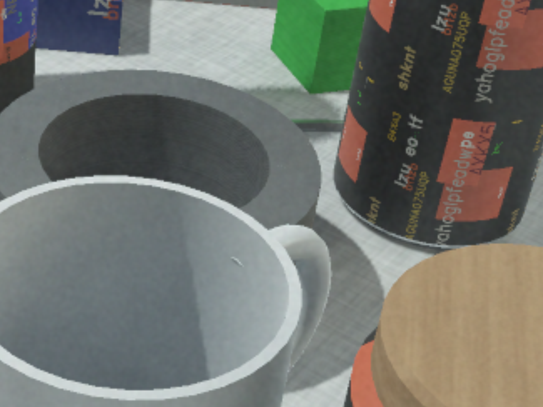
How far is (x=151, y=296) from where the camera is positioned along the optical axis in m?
0.362

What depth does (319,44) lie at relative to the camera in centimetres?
55.1

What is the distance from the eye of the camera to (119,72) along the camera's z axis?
0.463 metres

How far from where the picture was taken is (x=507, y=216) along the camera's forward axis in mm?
482

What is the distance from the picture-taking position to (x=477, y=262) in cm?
29.6

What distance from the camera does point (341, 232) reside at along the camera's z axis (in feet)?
1.592

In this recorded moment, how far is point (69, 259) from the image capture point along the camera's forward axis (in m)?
0.350
